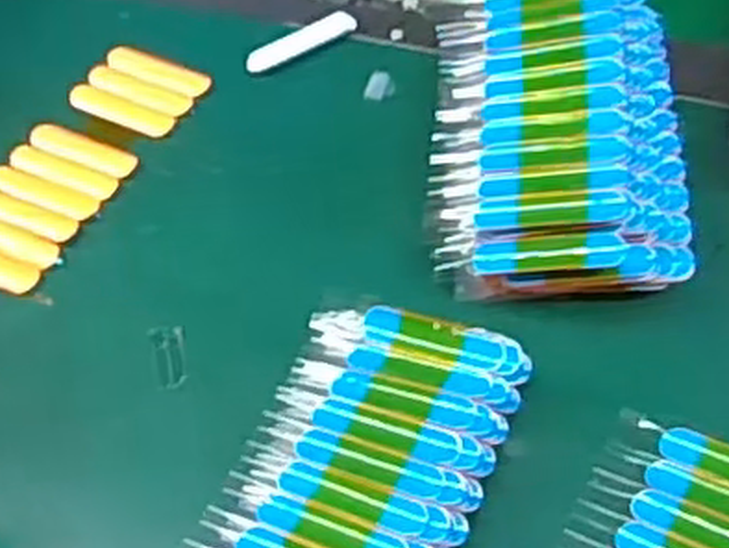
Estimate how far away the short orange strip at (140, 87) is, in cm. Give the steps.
Edges: (68, 102), (212, 84)
True size ≈ 7.4 cm
Apparent size = √((212 - 68)² + (102 - 84)²) = 145 px
Focal length ≈ 1040 px
Distance = focal length × true size / apparent size = 1040 × 7.4 / 145 = 53.1 cm
